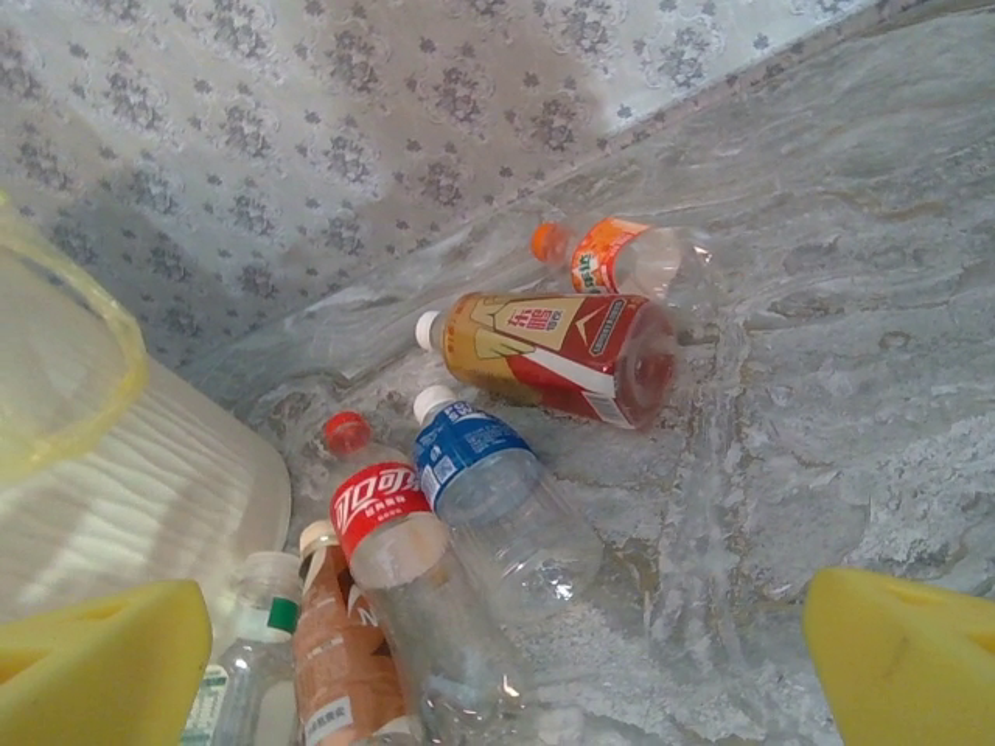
Query: To line up the gripper with the red-labelled bottle near (381, 530), which way, left or right, should the gripper be moved in the camera's view?
Result: Left.
Query: Using pixel coordinates with the origin at the top-left corner, does the red-labelled bottle near (381, 530) have a larger x value than the red-and-gold bottle near (552, 350)?
Result: No.
